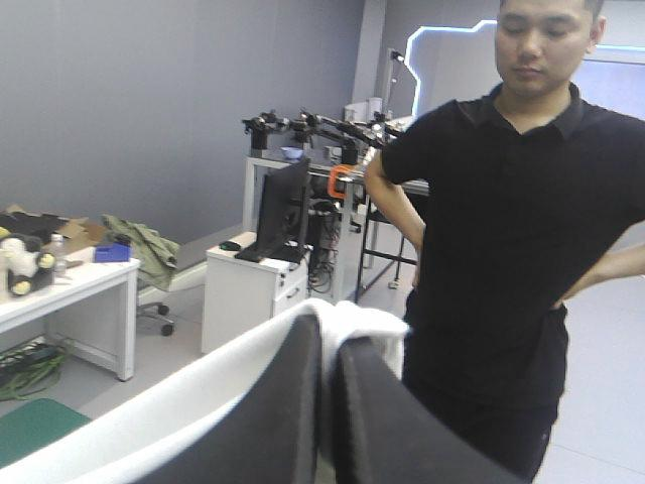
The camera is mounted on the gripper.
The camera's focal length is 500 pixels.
Q1. So how far away from us is the spot at (365, 285) in this picture? A rough figure will do. Reply in plain English.
A1. I'd say 369 cm.

Q2. What's the distance from my viewpoint to the spot at (24, 274)? A rough figure will do. Reply in plain English.
A2. 188 cm, roughly.

Q3. What depth does the camera see the spot at (476, 249) at? A rough figure will do. Reply in plain English.
A3. The camera is 99 cm from the spot at (476, 249).

Q4. Estimate depth: the spot at (252, 184). A rough figure will do. Reply in plain English.
A4. Roughly 317 cm.

